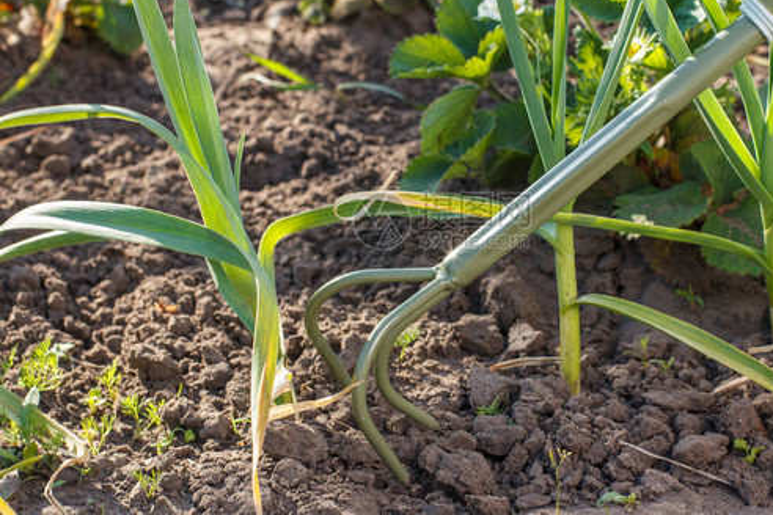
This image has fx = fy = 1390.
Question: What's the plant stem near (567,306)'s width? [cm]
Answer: Approximately 1.0 cm.

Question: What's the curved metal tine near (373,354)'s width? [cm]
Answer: Approximately 0.8 cm.

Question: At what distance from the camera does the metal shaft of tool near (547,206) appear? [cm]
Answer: It's roughly 64.8 cm from the lens.

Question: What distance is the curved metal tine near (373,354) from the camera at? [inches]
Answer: It's about 27.0 in away.

